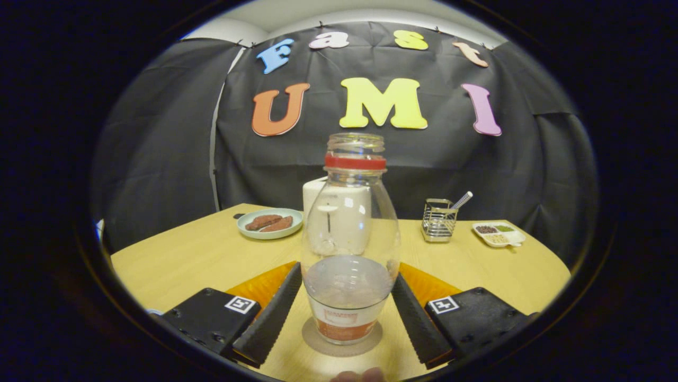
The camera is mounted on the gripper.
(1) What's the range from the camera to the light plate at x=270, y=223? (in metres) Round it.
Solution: 0.49 m.
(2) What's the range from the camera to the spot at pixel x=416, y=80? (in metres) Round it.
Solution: 0.52 m.
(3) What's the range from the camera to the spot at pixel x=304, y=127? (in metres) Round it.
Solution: 0.66 m.
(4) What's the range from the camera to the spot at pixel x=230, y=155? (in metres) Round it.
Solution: 0.80 m.
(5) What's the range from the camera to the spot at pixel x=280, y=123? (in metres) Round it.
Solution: 0.69 m.
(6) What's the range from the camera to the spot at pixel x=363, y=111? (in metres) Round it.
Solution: 0.59 m.
